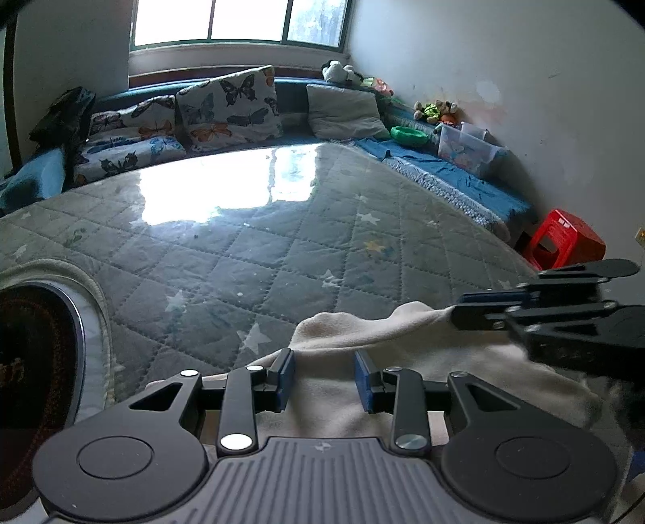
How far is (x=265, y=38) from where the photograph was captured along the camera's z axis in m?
1.834

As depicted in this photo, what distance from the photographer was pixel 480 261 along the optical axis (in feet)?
0.991

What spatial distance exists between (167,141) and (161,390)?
1501 mm

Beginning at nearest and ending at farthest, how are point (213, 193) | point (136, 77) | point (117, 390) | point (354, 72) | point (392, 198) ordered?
point (117, 390)
point (213, 193)
point (392, 198)
point (136, 77)
point (354, 72)

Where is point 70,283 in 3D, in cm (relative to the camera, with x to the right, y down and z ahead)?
(-22.2, -0.2, 19.3)

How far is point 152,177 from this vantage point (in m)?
0.351

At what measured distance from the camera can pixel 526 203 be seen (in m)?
1.437

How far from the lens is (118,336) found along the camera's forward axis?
0.170 m

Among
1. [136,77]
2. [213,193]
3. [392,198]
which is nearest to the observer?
[213,193]

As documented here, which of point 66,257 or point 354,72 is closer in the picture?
point 66,257

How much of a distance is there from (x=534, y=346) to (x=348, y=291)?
143 mm

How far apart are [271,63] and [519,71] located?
6.116 feet

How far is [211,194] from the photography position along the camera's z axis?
327mm

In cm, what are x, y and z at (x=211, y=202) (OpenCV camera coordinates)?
(-12.5, -9.3, 31.1)

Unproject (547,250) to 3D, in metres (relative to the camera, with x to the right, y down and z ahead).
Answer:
(1.187, -0.189, 1.246)

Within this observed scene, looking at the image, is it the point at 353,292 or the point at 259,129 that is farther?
the point at 259,129

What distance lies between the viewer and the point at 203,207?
301 mm

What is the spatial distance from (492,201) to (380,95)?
124.0cm

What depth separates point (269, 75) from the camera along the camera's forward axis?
55.26 inches

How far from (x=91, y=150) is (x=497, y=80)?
2.316 m

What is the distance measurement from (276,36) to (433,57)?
130.5cm

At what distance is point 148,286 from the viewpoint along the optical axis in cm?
20.7
